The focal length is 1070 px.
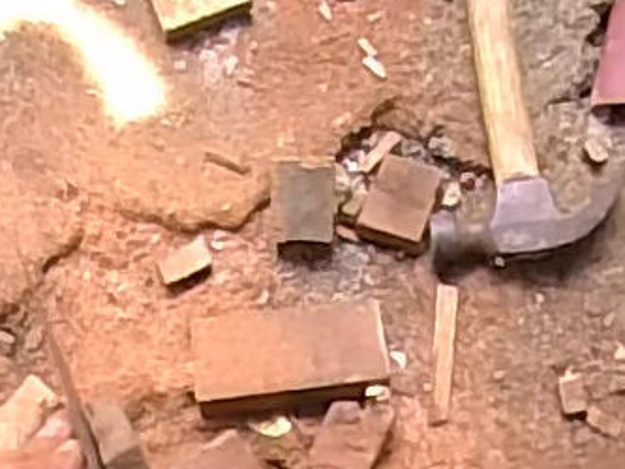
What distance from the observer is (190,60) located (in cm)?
71.3

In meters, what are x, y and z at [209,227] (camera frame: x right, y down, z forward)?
(-0.067, -0.004, 0.689)

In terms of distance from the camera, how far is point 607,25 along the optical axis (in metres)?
0.755

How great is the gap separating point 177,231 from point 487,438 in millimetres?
235

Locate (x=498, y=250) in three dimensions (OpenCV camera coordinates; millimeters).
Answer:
(113, 10, 667)

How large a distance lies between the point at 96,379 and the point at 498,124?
0.992 feet

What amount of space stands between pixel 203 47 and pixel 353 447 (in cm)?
28.2

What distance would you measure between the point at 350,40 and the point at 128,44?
14.8 cm

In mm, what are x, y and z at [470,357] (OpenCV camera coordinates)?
(99, 78, 682)

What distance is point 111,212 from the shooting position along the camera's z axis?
0.686 metres

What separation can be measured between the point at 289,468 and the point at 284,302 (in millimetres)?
106

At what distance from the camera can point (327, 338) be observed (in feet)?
2.155

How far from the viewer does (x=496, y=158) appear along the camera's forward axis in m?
0.688

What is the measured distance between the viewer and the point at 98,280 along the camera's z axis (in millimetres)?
685

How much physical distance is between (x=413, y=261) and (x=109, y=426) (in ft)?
1.008

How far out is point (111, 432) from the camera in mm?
434

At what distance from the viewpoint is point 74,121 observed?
0.697 m

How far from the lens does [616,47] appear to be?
29.07 inches

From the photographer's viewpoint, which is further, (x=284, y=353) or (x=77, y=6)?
(x=77, y=6)

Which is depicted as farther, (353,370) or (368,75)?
(368,75)
